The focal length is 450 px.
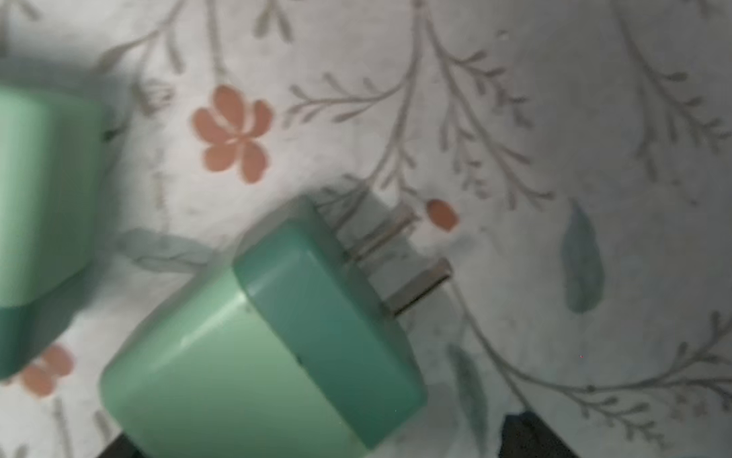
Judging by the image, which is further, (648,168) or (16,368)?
(648,168)

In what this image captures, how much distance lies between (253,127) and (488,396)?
8.1cm

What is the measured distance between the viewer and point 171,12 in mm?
87

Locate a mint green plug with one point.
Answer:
(261,369)

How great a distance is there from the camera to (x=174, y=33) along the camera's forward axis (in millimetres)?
88

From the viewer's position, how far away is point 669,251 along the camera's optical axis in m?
0.113

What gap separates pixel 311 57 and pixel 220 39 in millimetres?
19

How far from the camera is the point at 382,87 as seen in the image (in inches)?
3.75

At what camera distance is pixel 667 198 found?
0.109 meters

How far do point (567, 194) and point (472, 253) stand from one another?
0.025 meters

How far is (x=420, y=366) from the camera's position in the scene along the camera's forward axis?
111mm

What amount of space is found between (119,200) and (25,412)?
50mm

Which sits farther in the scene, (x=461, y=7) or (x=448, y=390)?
(x=448, y=390)

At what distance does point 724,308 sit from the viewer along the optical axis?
0.387ft

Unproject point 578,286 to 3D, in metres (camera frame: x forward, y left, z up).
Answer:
(0.112, -0.050, -0.012)

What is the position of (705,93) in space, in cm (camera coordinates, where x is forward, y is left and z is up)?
(10.5, -7.8, 2.9)

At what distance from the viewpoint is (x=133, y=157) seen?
0.092 meters
